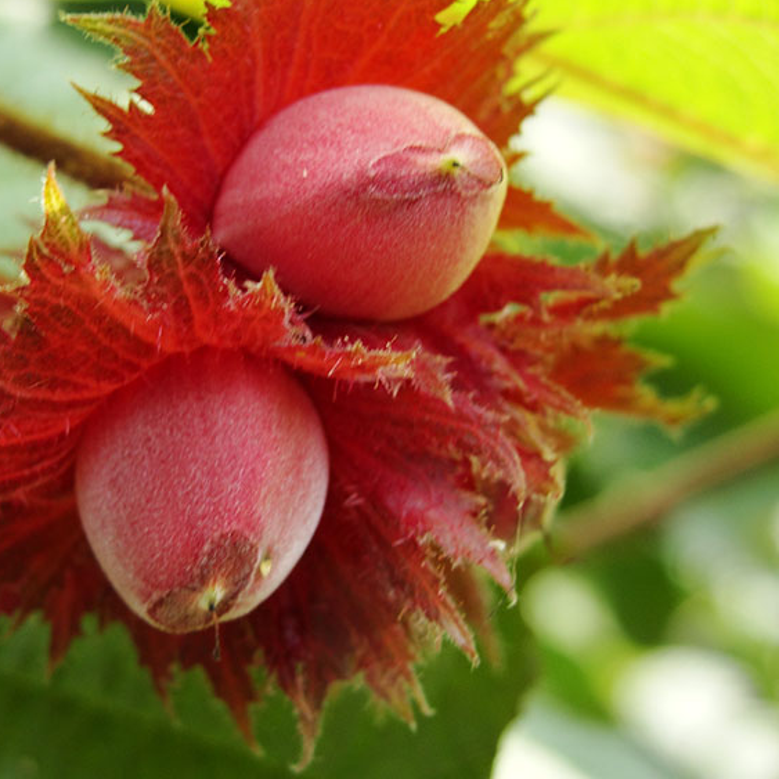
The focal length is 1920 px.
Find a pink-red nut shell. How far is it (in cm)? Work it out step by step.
Location: (364, 201)
Opposite edges: (215, 212), (505, 190)
Span in the image = √((505 - 215)² + (212 - 190)²) = 291 px
Actual span ≈ 1.8 cm
Distance from the camera = focal length · actual span / span in the image = 1920 · 1.8 / 291 = 11.9 cm
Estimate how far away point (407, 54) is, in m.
0.124
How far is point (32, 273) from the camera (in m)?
0.112
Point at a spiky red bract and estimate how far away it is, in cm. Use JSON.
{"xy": [368, 388], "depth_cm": 11.9}
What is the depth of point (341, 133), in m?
0.117
